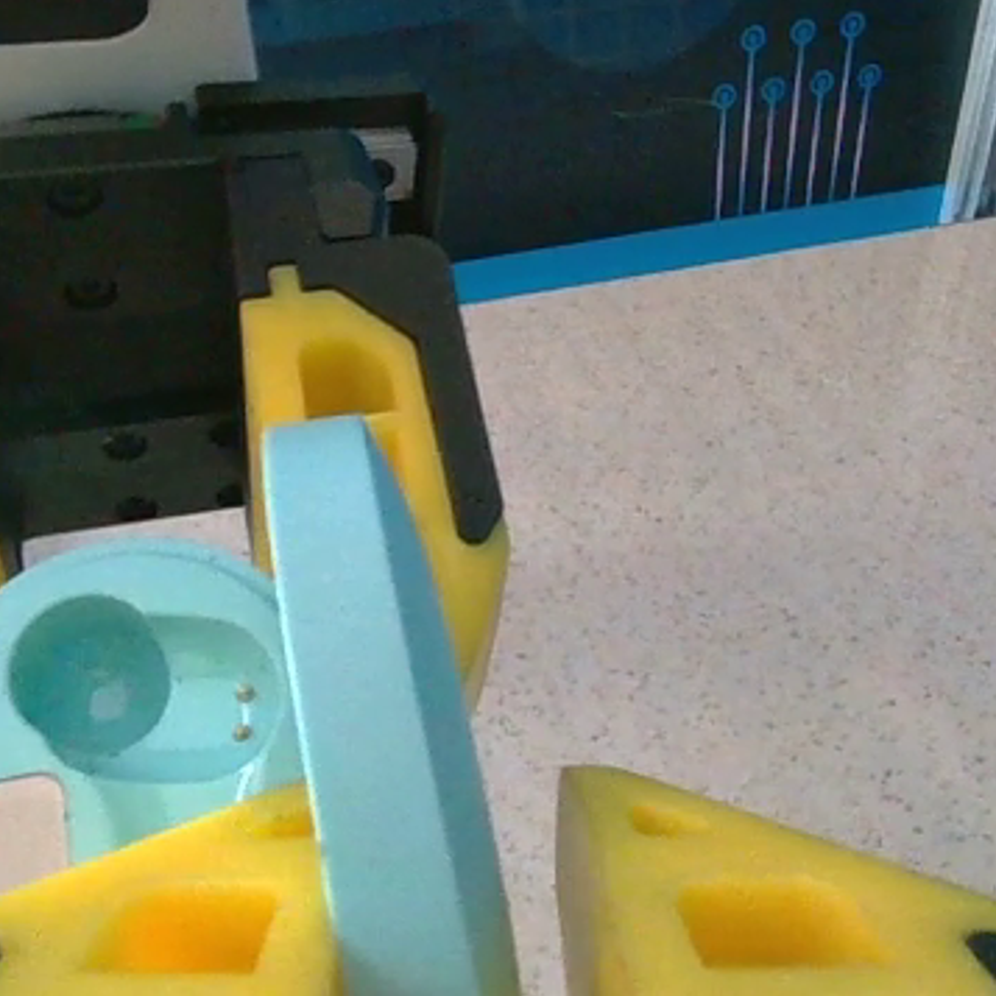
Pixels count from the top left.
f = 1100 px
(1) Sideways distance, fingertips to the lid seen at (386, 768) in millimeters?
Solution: 6mm left
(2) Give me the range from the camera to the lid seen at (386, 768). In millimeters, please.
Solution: 68mm
